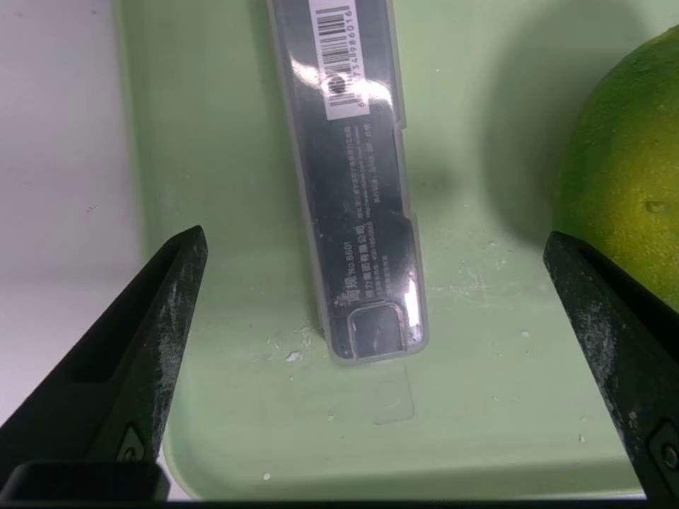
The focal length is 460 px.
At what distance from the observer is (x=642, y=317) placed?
0.292 ft

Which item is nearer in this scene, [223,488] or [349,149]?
[349,149]

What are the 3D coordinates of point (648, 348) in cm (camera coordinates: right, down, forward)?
(5.5, 1.7, 8.0)

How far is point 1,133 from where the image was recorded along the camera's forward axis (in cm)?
14.5

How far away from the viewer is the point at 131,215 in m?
0.15

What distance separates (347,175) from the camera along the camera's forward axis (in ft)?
0.47

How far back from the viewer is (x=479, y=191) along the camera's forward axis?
0.16m

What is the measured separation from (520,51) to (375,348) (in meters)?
0.11

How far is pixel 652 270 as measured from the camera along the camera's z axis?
115mm

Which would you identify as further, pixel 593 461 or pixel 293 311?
pixel 593 461

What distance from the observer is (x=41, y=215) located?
15.3 centimetres

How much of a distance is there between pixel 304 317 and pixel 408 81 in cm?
8.9

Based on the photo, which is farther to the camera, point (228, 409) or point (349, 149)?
point (228, 409)

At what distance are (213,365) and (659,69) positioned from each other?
164 millimetres

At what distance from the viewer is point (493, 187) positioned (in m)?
0.16

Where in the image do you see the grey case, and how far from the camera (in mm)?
[349, 184], 143 mm

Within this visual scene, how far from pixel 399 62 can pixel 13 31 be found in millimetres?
119

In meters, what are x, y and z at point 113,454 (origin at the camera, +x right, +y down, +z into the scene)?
(-0.034, 0.030, 0.068)
